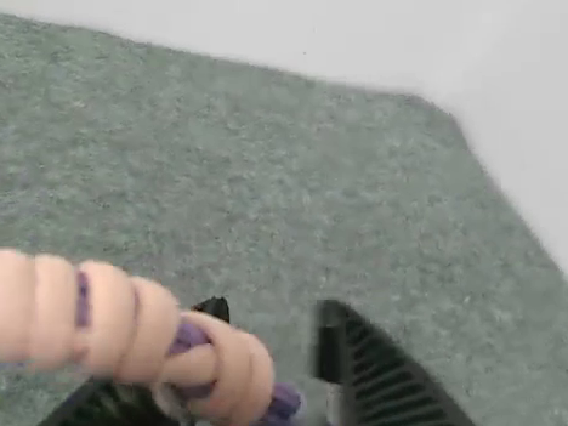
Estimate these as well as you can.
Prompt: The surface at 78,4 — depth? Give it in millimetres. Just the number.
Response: 459

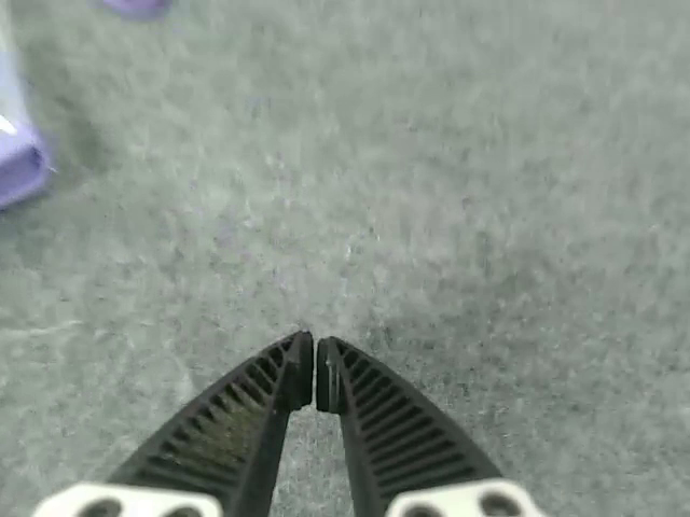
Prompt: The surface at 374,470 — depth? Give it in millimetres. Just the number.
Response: 84

